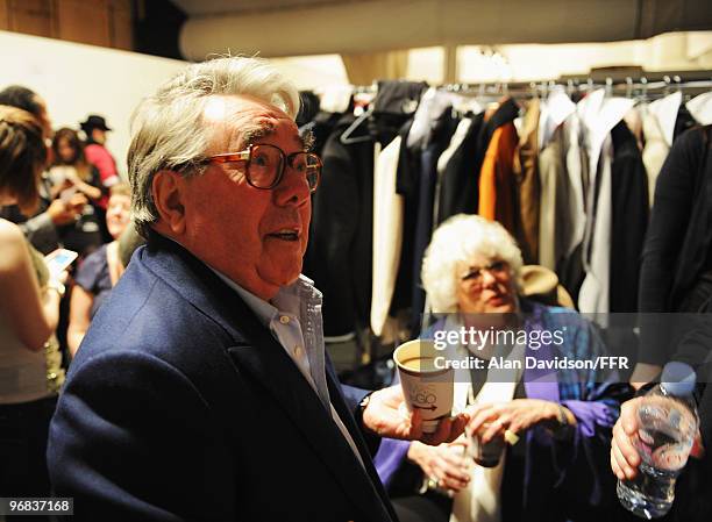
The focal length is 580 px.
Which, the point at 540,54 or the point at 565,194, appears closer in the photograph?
the point at 565,194

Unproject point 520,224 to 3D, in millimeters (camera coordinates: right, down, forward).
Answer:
(535, -117, 1883)

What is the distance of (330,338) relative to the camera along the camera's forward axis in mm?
2070

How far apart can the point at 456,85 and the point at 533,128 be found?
0.42 m

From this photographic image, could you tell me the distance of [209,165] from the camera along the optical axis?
81cm

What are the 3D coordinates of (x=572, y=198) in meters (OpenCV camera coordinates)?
(0.69, -0.20, 1.83)

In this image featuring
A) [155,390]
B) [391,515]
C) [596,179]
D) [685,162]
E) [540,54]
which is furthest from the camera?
[540,54]

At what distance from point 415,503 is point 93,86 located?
1.37 metres

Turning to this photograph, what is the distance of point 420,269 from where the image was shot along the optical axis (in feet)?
6.44

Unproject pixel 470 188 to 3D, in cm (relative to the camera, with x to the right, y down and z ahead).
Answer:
(39, -24, 196)

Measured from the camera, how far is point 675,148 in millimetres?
1527

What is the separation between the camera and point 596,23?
2.35 metres

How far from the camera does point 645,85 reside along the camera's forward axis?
1.92m

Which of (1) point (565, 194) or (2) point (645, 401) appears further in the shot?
(1) point (565, 194)

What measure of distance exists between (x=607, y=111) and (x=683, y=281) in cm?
64

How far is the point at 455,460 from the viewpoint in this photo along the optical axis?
123 cm

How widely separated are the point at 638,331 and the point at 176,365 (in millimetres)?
1051

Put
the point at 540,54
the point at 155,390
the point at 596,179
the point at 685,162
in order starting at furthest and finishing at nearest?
the point at 540,54 → the point at 596,179 → the point at 685,162 → the point at 155,390

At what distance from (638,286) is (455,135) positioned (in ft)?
2.52

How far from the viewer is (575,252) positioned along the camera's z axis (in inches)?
71.9

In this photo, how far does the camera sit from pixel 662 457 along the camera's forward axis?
1.03 m

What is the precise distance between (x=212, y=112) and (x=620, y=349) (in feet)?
3.00

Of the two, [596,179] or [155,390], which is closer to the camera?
[155,390]
